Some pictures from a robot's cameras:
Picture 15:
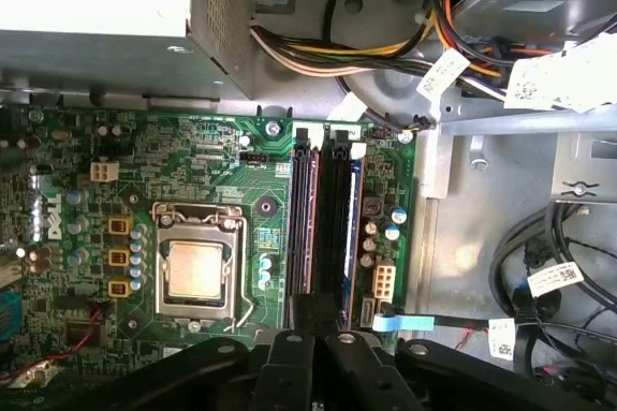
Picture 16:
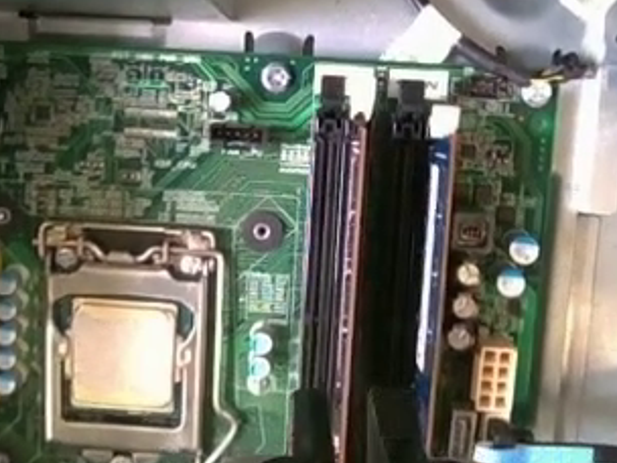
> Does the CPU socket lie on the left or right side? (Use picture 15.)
left
